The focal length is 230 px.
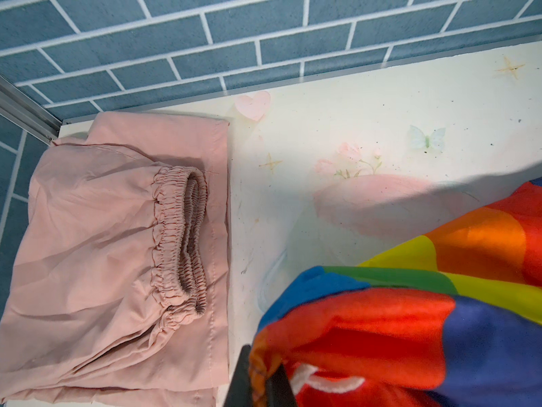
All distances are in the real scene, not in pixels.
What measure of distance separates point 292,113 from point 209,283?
24.0 centimetres

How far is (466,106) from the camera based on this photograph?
0.319 metres

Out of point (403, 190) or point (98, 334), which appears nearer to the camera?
point (98, 334)

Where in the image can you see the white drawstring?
(327, 382)

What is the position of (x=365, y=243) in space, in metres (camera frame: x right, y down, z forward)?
(0.107, 0.043, 0.265)

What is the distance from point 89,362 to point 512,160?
51.7cm

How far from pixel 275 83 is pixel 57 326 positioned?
0.405m

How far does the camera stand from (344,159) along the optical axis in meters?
0.303

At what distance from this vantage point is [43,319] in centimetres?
23.8

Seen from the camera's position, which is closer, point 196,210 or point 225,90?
point 196,210

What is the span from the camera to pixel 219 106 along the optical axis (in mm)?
344

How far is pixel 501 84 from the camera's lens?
0.328 meters

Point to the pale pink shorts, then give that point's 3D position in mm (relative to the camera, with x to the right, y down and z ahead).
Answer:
(109, 246), at (-175, 44, 234)

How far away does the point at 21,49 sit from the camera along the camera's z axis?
11.30 inches

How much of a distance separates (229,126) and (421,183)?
25.8 cm

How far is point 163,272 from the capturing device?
0.216 meters

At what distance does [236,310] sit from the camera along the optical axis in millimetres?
247

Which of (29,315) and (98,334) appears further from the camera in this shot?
(29,315)

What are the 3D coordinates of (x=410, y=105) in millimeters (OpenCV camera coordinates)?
(184, -121, 324)
